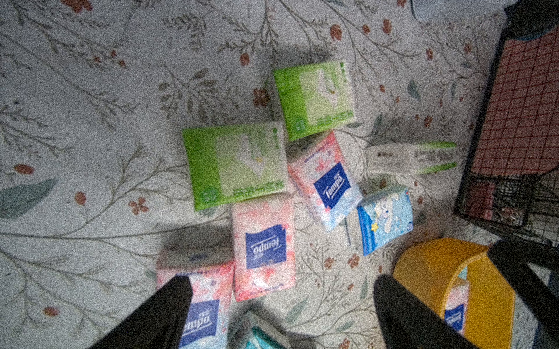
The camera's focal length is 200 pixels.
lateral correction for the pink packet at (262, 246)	left by 1.3cm
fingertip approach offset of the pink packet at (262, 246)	4.9cm
